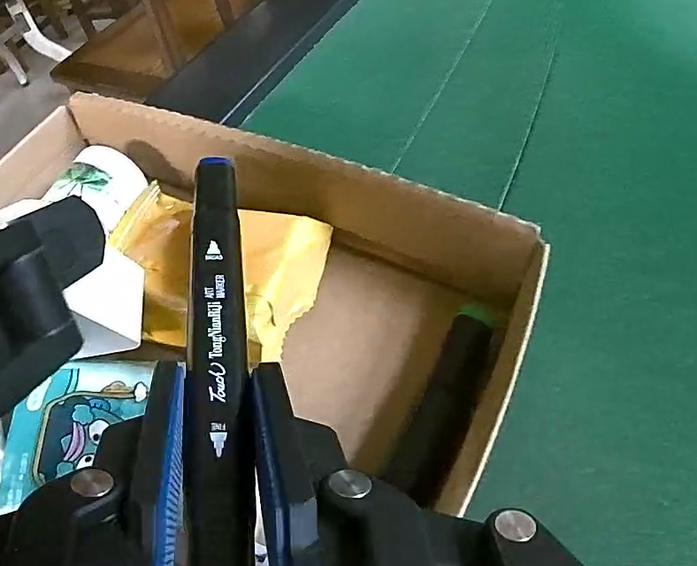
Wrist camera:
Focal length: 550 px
<question>Compute the depth of the cardboard box located at (517, 325) in camera coordinates.</question>
<answer>around 13.9 centimetres</answer>
<question>Compute the depth of the surface at (285, 206) in camera coordinates.</question>
<answer>around 19.0 centimetres</answer>
<question>Compute the depth of the surface at (402, 387) in camera coordinates.</question>
<answer>around 16.2 centimetres</answer>
<question>Compute the depth of the surface at (429, 322) in camera coordinates.</question>
<answer>around 17.3 centimetres</answer>
